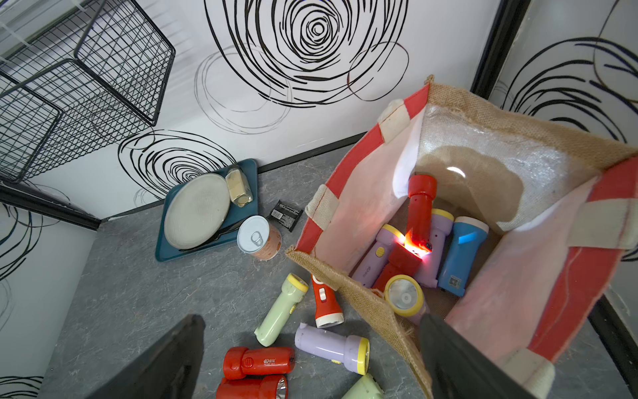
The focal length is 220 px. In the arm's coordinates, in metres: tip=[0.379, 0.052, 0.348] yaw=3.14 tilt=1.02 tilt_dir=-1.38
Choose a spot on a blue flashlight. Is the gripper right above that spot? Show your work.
Blue flashlight: pixel (462, 255)
Where the gripper would land: (372, 335)
Offset right in the image ≈ 0.154 m
Offset up in the image ≈ 0.101 m
Image right, in the arm's axes = (cos(yaw), sin(yaw)) = (cos(3.14), sin(3.14)) = (-1.000, 0.002)
Image up, in the arm's axes = (-sin(yaw), cos(yaw)) = (-0.002, -1.000)
Move = offset right × image right + offset up × image up = 0.154 × (-1.000, 0.002) + 0.101 × (-0.002, -1.000) = (-0.154, -0.101) m
New position = tip + move = (0.379, 0.052) + (-0.154, -0.101) = (0.225, -0.049) m
Distance to move = √((-0.154)² + (-0.101)²) = 0.184 m
Lined up (within 0.02 m)? 0.184 ≥ 0.02, so no
